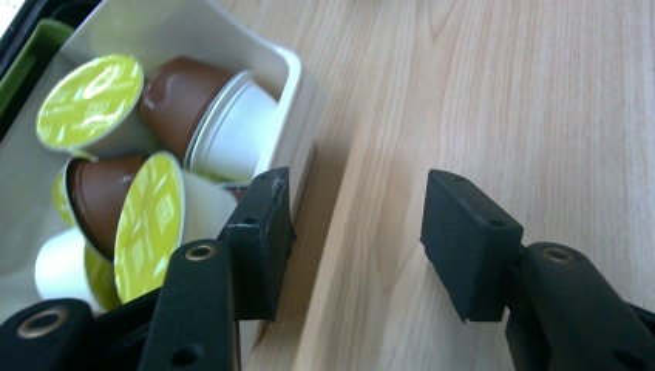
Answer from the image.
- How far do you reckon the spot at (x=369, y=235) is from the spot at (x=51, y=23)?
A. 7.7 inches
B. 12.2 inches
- A. 7.7 inches
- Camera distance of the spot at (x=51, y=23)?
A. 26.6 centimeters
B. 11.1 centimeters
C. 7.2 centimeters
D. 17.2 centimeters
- D. 17.2 centimeters
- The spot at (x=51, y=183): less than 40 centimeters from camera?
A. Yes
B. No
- A. Yes
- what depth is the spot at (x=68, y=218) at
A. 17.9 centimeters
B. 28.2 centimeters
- A. 17.9 centimeters
